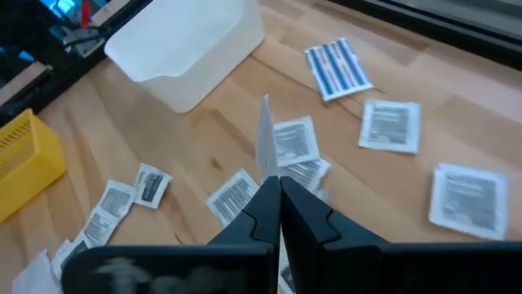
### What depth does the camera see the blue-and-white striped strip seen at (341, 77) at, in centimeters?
31.2 cm

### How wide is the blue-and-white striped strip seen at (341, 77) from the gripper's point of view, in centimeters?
5.3 cm

